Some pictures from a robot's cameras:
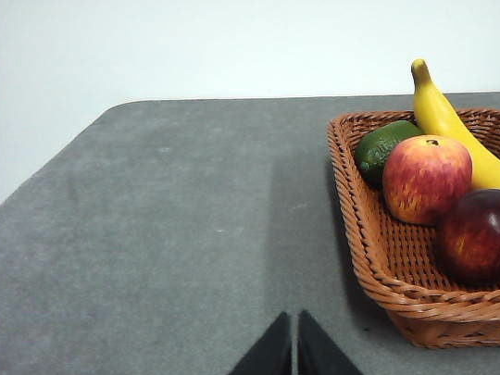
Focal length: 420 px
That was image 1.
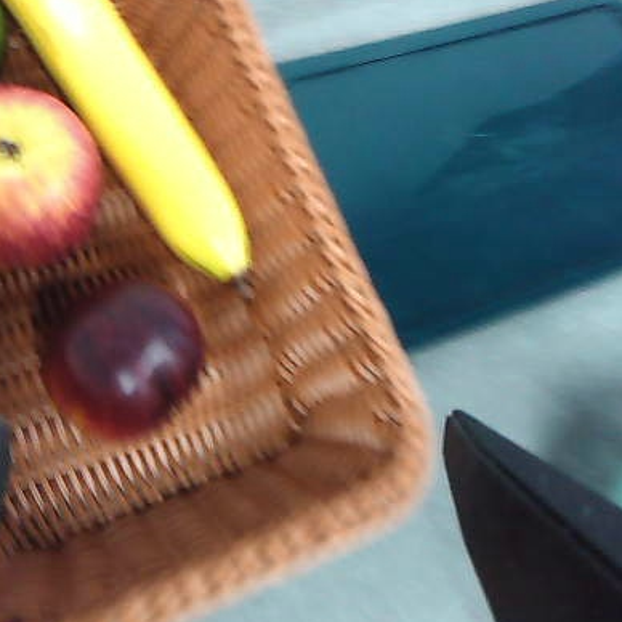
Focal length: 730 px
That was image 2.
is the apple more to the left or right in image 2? Left.
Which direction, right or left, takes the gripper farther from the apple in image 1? Left.
